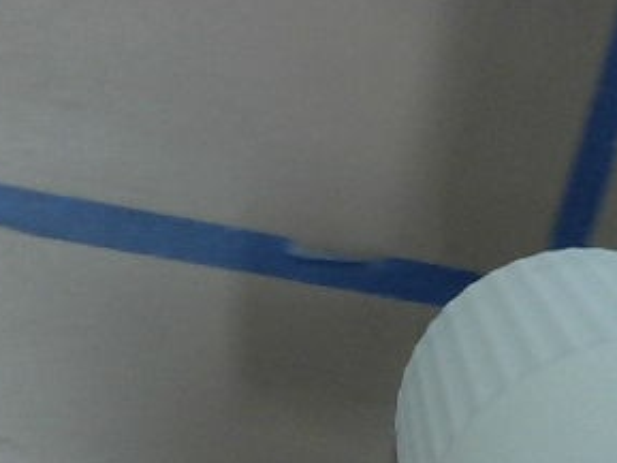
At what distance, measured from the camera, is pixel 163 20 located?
240 mm

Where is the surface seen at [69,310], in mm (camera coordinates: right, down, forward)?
(-60, 20, 250)

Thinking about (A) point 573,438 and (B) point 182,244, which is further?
(B) point 182,244

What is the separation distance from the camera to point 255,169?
0.811 feet

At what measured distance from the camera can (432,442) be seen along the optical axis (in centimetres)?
15.5

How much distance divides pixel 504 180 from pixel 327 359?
65 millimetres

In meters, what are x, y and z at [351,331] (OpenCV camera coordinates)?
(0.011, 0.026, 0.256)

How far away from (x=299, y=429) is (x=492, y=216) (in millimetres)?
75

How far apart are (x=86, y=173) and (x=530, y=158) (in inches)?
4.38

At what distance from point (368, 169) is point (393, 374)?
0.180 feet

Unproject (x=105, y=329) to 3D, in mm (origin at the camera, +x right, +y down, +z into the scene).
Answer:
(-51, 25, 251)

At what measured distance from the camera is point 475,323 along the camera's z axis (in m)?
0.17

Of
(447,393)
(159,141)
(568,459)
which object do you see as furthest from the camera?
(159,141)

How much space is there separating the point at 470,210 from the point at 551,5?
55mm

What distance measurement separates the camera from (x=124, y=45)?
24.0 cm

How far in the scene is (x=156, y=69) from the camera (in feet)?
0.79

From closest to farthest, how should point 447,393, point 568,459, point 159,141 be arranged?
point 568,459, point 447,393, point 159,141

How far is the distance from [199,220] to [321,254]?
32mm

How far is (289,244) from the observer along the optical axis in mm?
251

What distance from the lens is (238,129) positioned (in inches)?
9.66

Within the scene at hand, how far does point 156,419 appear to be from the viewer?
0.840ft

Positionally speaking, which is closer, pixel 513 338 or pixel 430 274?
pixel 513 338

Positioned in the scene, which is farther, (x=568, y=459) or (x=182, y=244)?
(x=182, y=244)
